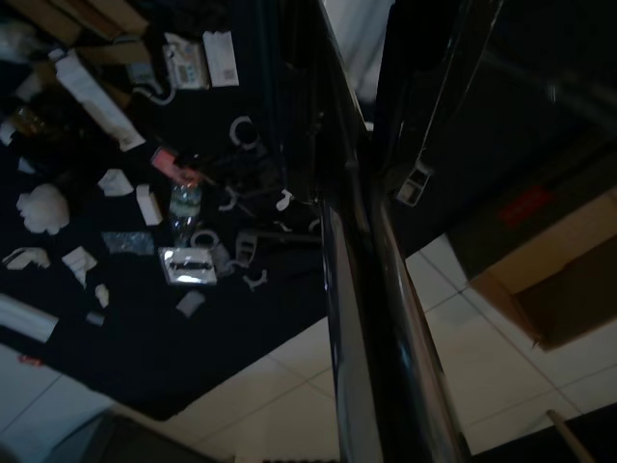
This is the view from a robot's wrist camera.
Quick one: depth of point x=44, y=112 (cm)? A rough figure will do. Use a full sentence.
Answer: Point x=44, y=112 lies at roughly 67 cm from the camera.
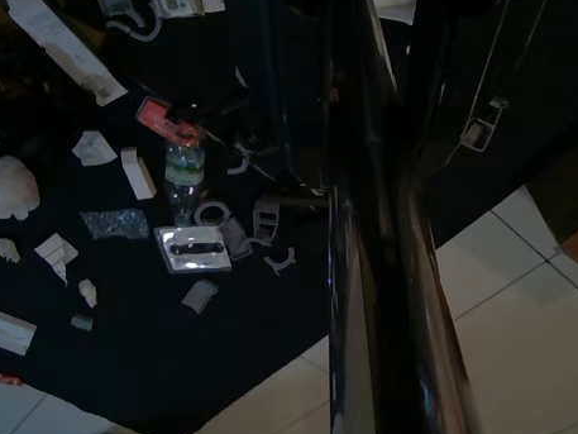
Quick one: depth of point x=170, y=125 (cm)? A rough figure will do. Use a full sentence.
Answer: Point x=170, y=125 lies at roughly 82 cm from the camera.
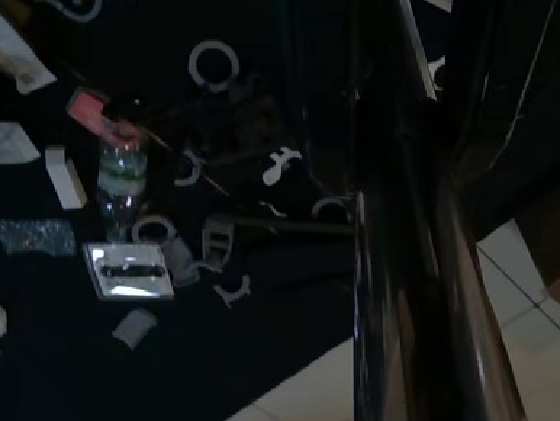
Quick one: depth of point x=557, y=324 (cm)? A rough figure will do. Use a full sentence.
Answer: Point x=557, y=324 lies at roughly 94 cm from the camera.
